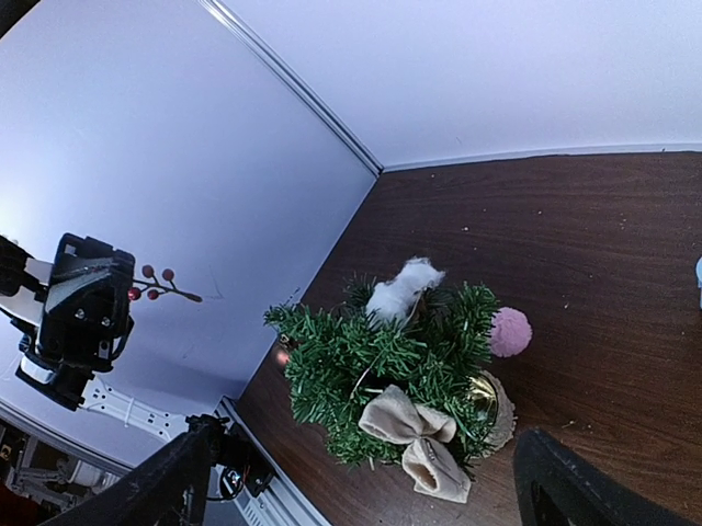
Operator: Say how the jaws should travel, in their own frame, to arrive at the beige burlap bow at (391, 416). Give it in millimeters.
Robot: right 22 mm, down 112 mm, forward 118 mm
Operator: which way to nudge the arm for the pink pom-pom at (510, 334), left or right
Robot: right
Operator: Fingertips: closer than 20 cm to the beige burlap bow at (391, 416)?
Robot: yes
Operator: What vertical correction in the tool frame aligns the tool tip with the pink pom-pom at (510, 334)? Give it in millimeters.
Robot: down 146 mm
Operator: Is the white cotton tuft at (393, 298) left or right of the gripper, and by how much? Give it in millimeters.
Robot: right 25 mm
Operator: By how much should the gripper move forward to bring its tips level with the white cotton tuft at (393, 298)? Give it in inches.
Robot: around 6.9 in
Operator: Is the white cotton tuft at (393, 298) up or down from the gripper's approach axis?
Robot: down
